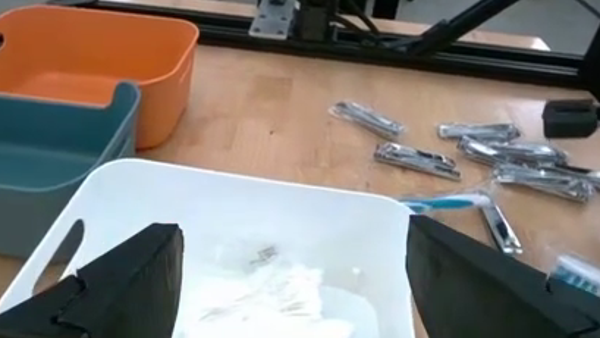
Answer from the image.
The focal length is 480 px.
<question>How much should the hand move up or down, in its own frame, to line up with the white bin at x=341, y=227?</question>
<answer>down 8.3 cm</answer>
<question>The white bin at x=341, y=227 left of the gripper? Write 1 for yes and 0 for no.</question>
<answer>0</answer>
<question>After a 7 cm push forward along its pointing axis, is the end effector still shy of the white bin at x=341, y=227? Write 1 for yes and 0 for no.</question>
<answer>1</answer>
